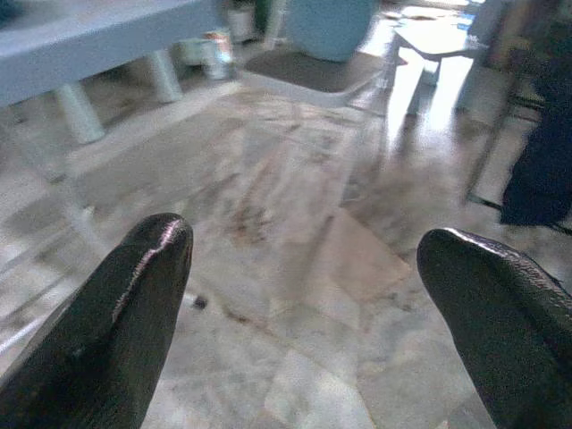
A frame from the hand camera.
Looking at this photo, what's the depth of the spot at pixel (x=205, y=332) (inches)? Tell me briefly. That's 36.3 inches.
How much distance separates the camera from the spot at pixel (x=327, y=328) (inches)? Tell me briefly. About 36.6 inches from the camera.
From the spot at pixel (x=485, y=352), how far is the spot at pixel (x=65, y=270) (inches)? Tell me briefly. It's about 47.3 inches.
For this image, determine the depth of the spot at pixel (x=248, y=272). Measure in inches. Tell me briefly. Its depth is about 41.4 inches.
